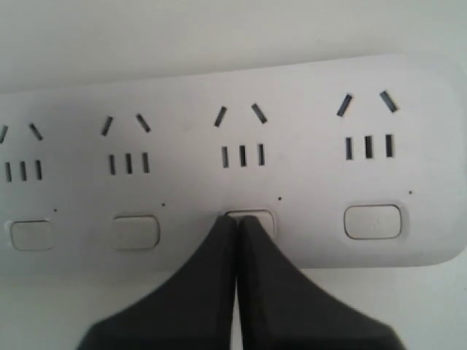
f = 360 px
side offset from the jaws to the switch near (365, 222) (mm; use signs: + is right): +43
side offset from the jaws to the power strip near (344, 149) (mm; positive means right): +35
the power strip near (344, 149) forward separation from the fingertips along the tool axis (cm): 1
